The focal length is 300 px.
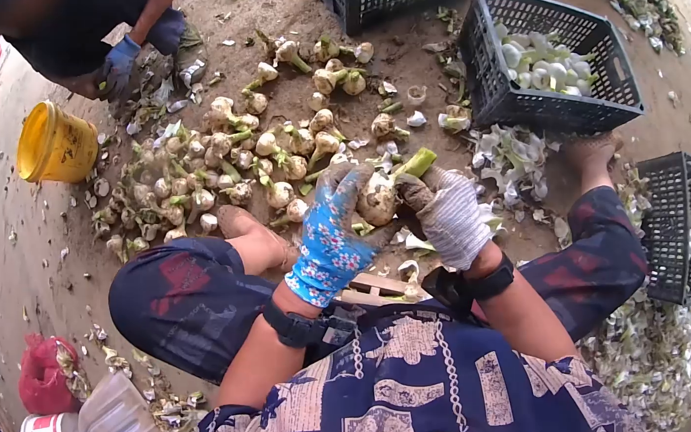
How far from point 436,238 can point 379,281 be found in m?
0.402

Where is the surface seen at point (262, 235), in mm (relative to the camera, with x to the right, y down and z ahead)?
(-169, 40, 605)

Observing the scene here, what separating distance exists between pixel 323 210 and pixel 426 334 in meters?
0.166

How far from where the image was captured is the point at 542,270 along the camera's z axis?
0.428 metres

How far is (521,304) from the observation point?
0.276 metres

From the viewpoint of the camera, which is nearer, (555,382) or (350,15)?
(555,382)

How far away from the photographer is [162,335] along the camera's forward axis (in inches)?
10.74

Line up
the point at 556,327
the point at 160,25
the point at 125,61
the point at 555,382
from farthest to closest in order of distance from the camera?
the point at 160,25 → the point at 125,61 → the point at 556,327 → the point at 555,382

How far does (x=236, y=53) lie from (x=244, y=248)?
0.599 metres

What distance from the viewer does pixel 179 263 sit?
0.318 m

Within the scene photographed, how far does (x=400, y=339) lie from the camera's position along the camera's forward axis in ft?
0.918

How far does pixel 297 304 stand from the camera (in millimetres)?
301

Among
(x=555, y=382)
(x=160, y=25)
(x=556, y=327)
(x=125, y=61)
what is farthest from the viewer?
(x=160, y=25)

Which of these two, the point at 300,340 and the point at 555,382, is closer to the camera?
the point at 555,382

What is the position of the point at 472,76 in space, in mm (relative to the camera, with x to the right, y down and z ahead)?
(321, -361, 669)

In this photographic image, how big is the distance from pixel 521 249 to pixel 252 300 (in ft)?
2.108

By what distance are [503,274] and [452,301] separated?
0.238ft

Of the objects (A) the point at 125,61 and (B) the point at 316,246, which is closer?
(B) the point at 316,246

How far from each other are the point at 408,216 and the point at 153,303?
0.963 ft

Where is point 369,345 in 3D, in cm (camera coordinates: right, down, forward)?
(2.5, 13.5, 29.7)

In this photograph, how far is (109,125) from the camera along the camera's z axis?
0.793 m

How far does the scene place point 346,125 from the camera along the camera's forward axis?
0.715 metres

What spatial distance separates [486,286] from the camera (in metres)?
0.295
